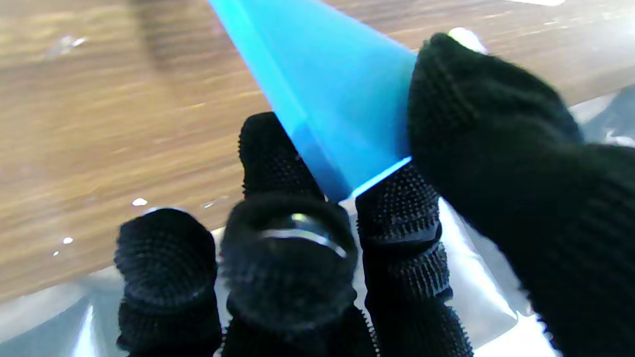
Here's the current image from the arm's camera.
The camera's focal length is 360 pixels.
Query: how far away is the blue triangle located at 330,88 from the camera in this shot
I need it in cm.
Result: 8.7 centimeters
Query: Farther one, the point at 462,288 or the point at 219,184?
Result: the point at 462,288
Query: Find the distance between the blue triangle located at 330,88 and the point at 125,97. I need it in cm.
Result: 7.3 centimeters
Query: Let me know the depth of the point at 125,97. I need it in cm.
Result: 11.8 centimeters
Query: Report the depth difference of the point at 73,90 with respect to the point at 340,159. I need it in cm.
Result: 2.1 centimeters
